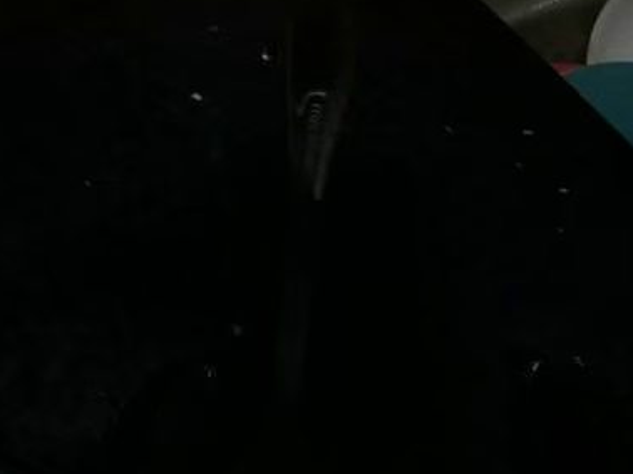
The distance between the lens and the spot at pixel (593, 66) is 45.1 centimetres.
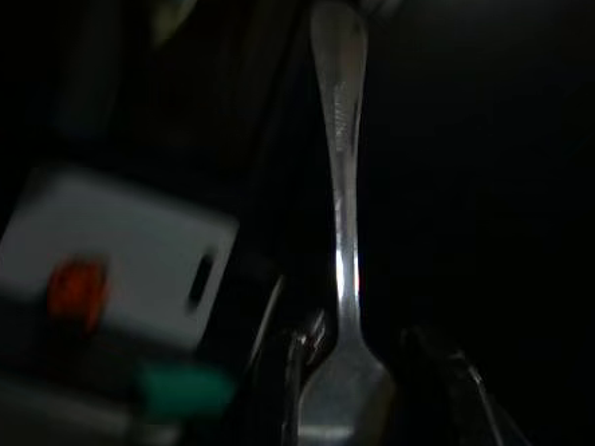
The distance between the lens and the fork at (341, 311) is 11.8 centimetres.
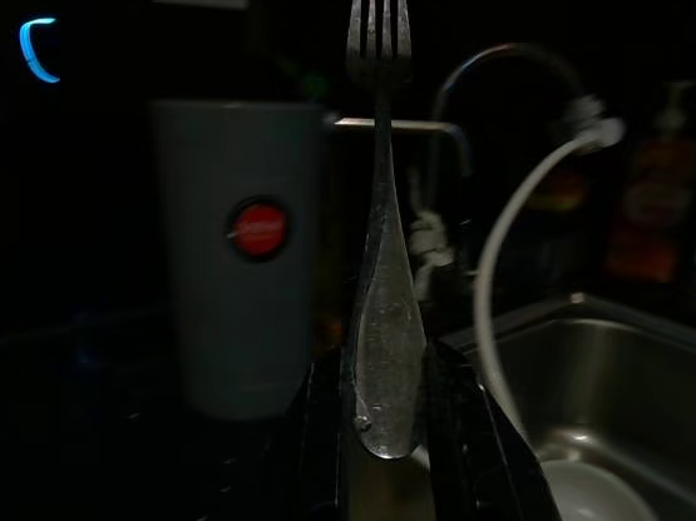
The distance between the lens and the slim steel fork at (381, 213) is 12.0 centimetres.
